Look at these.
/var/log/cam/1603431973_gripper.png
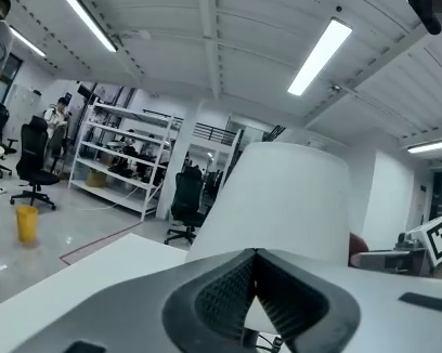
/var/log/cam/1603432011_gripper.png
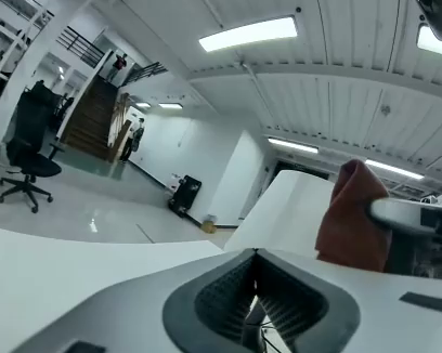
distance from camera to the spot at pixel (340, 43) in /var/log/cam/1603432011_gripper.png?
1.16 metres
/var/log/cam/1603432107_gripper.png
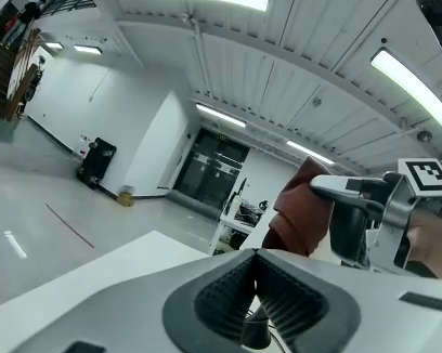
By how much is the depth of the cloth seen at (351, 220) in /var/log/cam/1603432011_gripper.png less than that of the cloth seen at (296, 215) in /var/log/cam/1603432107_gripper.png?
0.08 metres
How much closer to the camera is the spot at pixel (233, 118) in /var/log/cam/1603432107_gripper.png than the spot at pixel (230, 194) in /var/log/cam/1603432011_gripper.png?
0.54 metres
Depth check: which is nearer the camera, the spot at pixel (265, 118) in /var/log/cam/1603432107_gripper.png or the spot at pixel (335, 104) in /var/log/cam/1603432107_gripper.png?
the spot at pixel (335, 104) in /var/log/cam/1603432107_gripper.png
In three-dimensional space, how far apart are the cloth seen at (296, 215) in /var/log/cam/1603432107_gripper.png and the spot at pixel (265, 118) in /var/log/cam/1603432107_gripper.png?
3.76 metres
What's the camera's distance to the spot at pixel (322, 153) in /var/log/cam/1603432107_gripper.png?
3.39 metres
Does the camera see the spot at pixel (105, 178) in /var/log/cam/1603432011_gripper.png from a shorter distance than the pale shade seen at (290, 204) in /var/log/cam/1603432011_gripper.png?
nope
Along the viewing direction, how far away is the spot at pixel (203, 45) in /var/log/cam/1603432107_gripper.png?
2.19 metres
